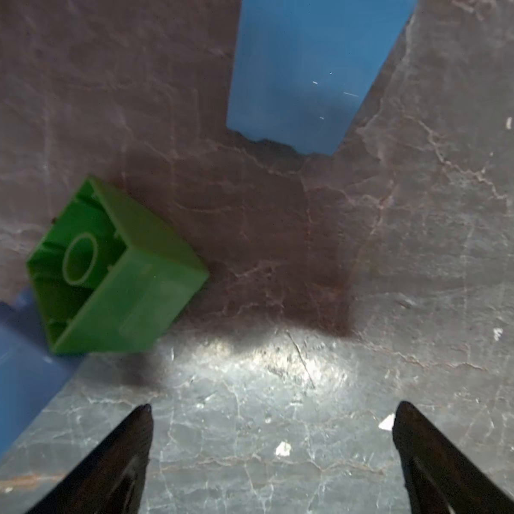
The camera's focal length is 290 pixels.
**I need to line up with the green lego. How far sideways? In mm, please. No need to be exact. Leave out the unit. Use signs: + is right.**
-34

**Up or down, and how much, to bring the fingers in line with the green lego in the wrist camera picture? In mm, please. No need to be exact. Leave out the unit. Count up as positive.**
55

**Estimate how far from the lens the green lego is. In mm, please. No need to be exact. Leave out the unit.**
66

